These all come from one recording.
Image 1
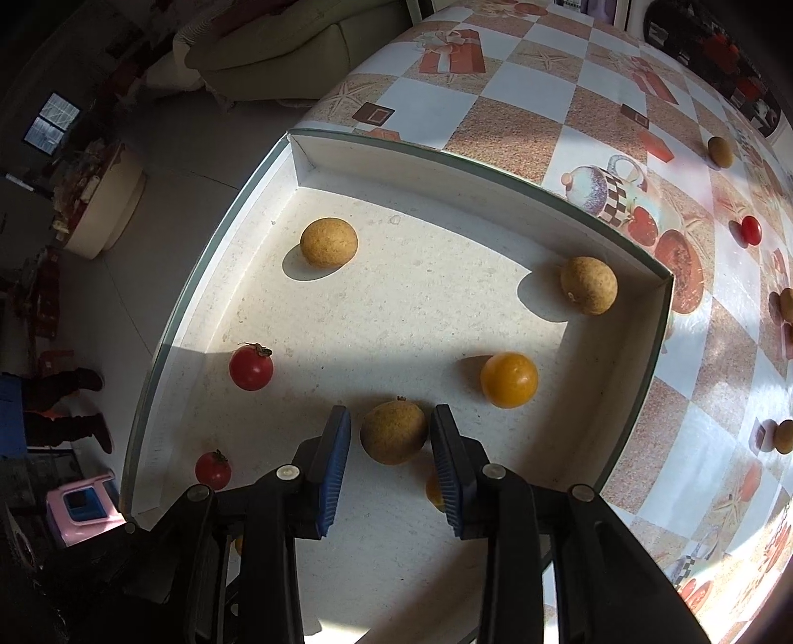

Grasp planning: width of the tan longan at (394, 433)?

2.7 centimeters

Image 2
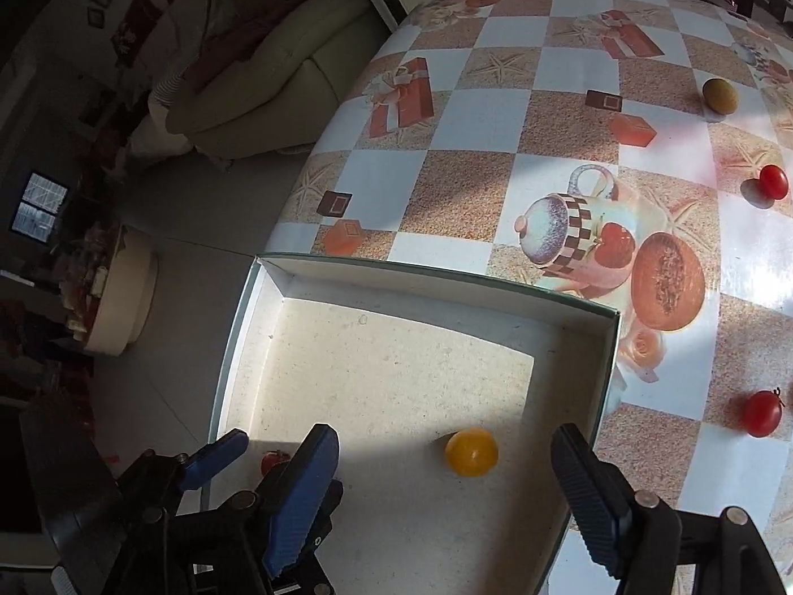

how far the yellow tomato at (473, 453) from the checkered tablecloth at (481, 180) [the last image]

15.5 centimeters

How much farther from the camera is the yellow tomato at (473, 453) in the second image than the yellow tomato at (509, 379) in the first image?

3.7 centimeters

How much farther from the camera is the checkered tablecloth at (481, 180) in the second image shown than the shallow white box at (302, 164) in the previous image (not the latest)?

3.3 centimeters

